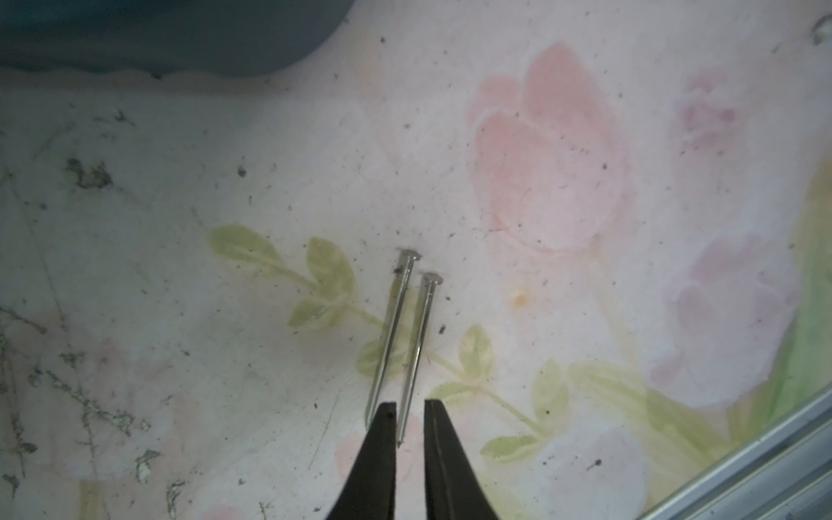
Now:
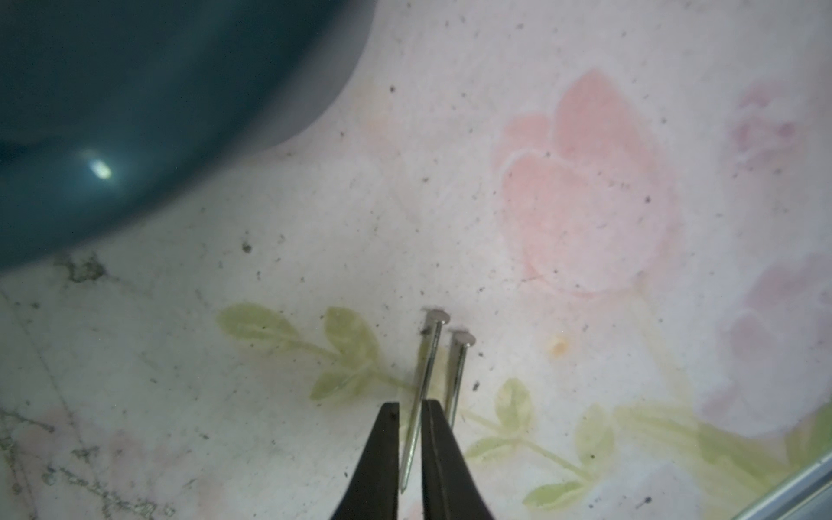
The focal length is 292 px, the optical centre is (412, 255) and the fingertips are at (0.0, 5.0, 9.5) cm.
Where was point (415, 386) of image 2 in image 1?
[386, 323]
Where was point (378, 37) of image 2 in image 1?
out of view
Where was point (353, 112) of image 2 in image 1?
[346, 57]
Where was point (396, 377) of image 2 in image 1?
[369, 312]
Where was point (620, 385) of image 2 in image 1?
[575, 343]
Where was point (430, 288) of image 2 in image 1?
[405, 229]
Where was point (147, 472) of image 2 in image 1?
[128, 383]
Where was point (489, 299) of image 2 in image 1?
[458, 245]
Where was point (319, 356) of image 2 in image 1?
[299, 284]
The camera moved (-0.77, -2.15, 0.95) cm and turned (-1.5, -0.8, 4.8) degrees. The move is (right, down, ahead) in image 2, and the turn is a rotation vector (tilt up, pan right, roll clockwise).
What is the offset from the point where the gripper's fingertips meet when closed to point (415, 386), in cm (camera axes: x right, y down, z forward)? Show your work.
In image 1: (386, 323)
Lens distortion: small
Without the rotation = (386, 323) rotated by (1.5, 0.8, -4.8) degrees = (396, 317)
Parallax in y = 317 - 386 = -69 px
Pixels from centre = 317 - 255 = 62 px
Depth = (focal length · move down - pixels from centre · move ahead) / parallax = (292 · (-2.15) - 62 · 0.95) / (-69) = (-627.8 - 58.9) / (-69) = -686.7 / (-69) = 10.0 cm
Right of the camera ≈ 0.1 cm
Down from the camera ≈ 4.2 cm
From the fingertips = (right, down, depth) - fingertips = (0.1, 4.2, 10.0) - (0.0, 5.0, 9.5) = (0.1, -0.8, 0.5) cm
If I closed now, would that point be between the fingertips? maybe
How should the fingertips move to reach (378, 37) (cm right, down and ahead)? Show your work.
In image 1: out of view, so can't triangulate
Estimated depth ≈ 7.6 cm
Right of the camera ≈ -0.9 cm
Down from the camera ≈ -5.3 cm
From the fingertips = (right, down, depth) - fingertips = (-0.9, -5.3, 7.6) - (0.0, 5.0, 9.5) = (-0.9, -10.3, -1.9) cm
If I closed now, would that point be between the fingertips? no
